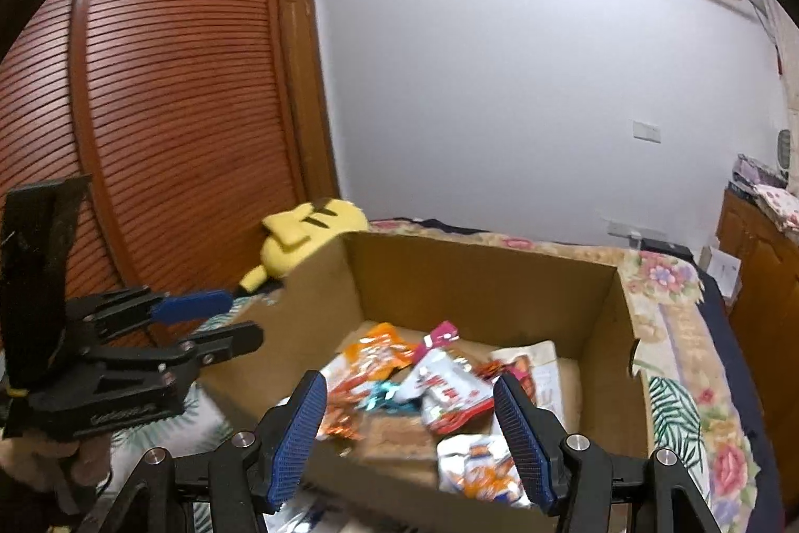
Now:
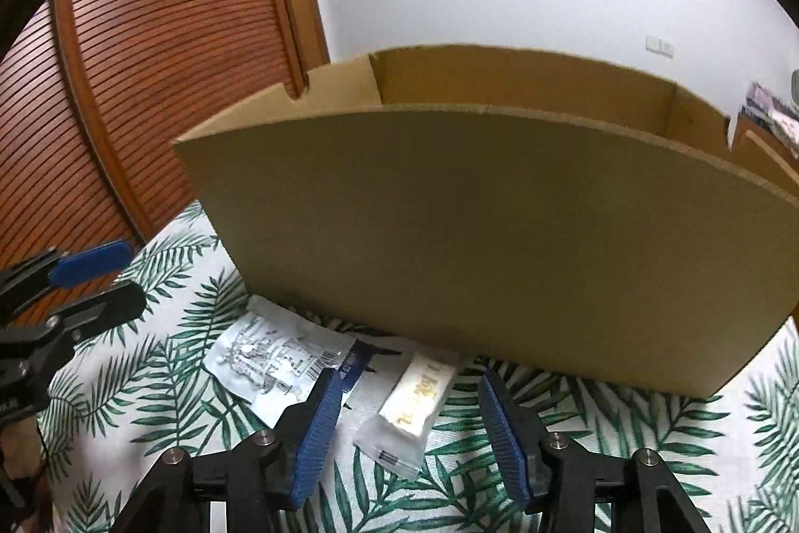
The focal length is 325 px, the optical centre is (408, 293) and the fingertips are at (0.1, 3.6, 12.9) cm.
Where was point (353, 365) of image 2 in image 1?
[313, 515]
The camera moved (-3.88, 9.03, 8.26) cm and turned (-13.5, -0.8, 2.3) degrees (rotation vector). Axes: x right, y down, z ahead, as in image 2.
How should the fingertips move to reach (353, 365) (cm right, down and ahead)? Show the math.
In image 1: (313, 515)
Lens distortion: too large to triangulate
Estimated depth ≈ 16.1 cm
Right of the camera ≈ -2.8 cm
Down from the camera ≈ 3.7 cm
Offset = (right, down, depth) − fingertips = (-2.8, 3.7, 16.1) − (0.1, 3.6, 12.9) = (-2.9, 0.1, 3.2) cm
Between the fingers? no
